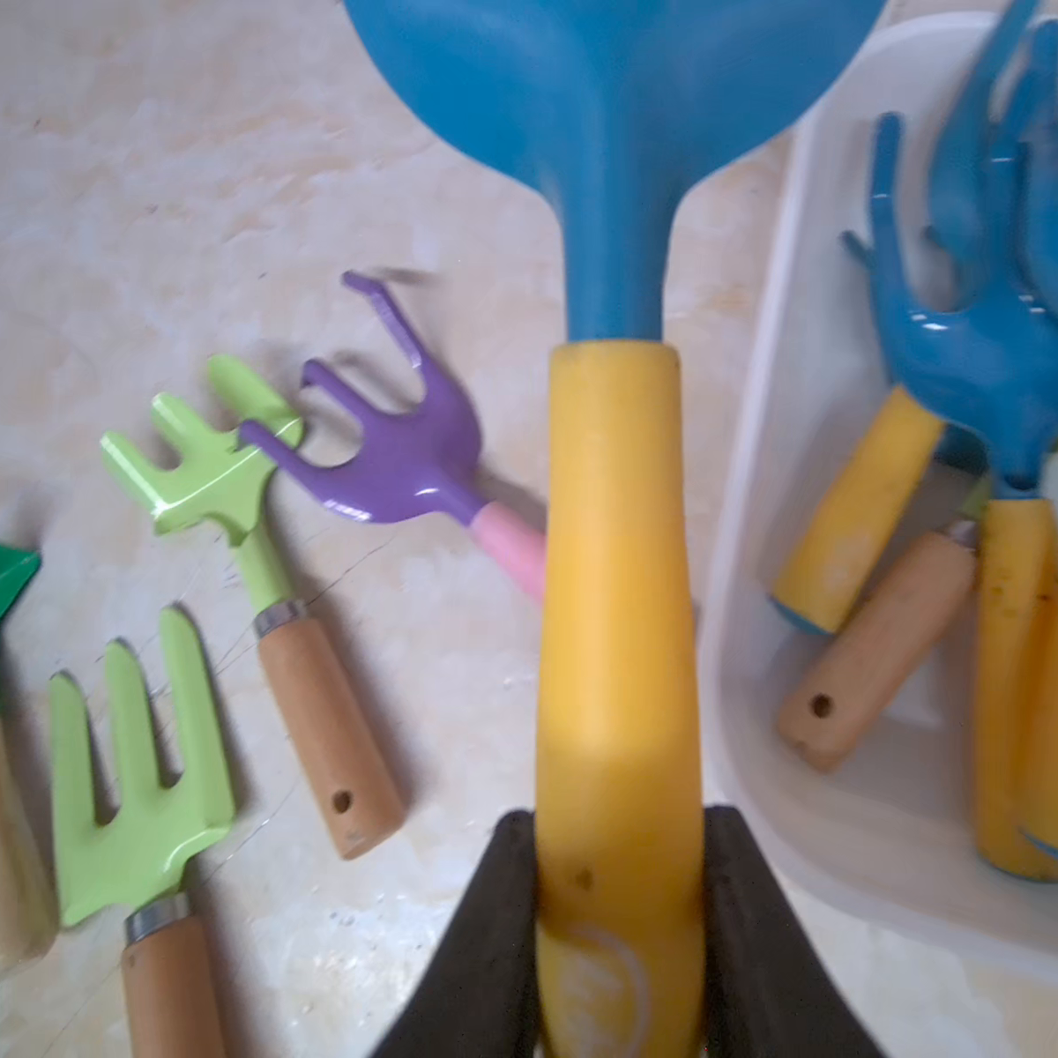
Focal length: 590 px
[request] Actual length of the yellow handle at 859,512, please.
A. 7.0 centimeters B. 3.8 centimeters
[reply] A
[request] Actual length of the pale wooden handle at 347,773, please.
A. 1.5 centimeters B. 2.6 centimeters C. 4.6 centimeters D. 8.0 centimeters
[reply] D
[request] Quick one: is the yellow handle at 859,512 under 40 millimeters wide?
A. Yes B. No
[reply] A
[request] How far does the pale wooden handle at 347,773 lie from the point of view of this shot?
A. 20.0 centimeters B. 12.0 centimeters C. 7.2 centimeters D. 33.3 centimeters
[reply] A
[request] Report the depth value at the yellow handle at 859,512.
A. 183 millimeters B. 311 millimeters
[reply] A
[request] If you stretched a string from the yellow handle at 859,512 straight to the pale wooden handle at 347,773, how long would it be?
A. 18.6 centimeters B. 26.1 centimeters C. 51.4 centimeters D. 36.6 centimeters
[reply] A
